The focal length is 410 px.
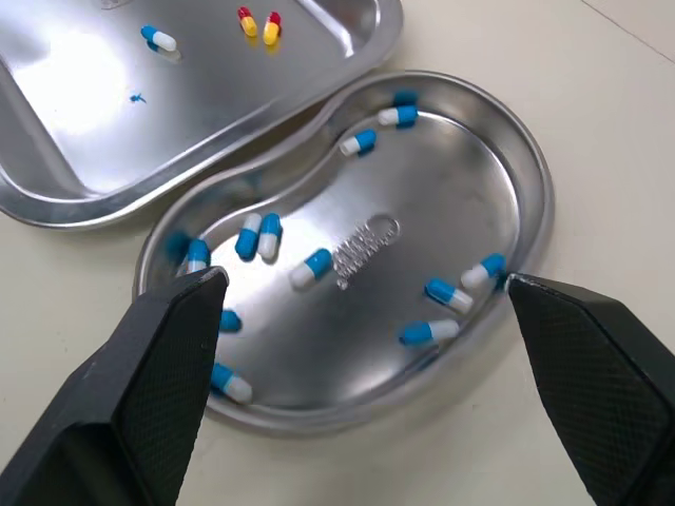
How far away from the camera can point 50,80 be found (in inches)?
8.67

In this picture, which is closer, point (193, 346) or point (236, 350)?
point (193, 346)

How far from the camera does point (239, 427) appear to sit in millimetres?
133

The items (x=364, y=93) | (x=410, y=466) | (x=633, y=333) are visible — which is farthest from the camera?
(x=364, y=93)

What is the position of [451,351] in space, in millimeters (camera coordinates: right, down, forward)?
(40, 33, 142)

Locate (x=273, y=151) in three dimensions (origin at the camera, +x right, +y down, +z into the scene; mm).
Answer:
(-27, -45, 172)

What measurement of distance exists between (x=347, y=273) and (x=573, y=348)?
0.356 ft

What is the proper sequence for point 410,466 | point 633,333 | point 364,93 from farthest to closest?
1. point 364,93
2. point 410,466
3. point 633,333

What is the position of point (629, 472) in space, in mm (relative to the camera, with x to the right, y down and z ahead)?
(45, 33, 62)

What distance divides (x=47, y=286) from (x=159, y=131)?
3.55 inches

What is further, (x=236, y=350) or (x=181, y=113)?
(x=181, y=113)

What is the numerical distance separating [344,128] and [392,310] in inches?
3.59

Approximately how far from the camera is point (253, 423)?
0.437 feet

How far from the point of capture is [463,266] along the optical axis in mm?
177

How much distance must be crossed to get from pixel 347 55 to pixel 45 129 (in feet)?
0.537

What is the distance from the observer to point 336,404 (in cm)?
15.5

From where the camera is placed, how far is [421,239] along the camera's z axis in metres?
0.182

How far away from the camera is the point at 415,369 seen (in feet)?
0.511

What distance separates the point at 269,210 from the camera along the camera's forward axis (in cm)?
18.6

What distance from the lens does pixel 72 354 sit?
0.543 ft

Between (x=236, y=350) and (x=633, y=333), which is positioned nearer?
(x=633, y=333)

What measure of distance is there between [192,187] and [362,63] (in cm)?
9.7

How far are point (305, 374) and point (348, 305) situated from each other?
3.3 centimetres
